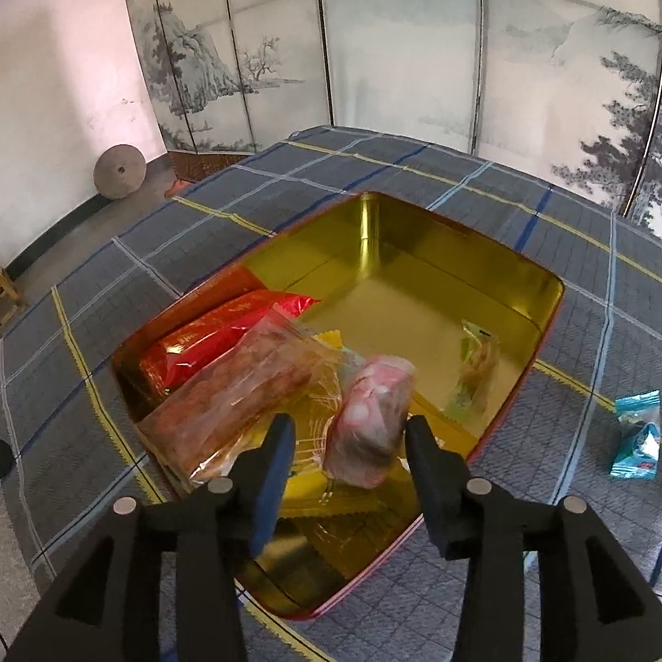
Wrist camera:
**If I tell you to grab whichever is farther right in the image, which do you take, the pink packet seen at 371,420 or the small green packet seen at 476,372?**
the small green packet

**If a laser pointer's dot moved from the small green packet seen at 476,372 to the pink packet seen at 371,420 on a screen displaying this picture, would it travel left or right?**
left

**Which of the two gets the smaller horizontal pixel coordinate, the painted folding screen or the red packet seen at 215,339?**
the red packet

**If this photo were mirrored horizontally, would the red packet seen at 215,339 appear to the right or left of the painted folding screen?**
right

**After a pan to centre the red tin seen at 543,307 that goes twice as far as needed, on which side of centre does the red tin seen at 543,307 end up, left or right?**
left

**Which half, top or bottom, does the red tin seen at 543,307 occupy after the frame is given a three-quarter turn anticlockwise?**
bottom

